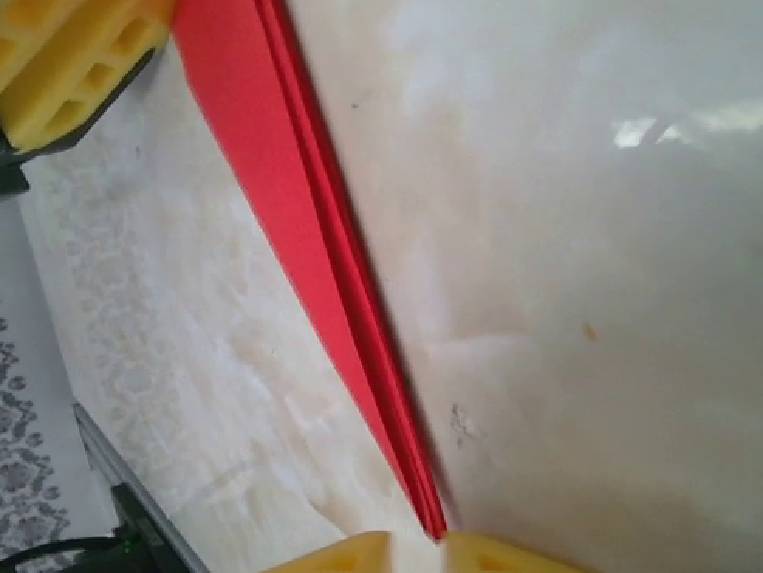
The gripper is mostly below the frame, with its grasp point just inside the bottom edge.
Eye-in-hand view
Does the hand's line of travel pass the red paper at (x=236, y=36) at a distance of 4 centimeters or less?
No.
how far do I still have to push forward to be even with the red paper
About 5.1 centimeters.
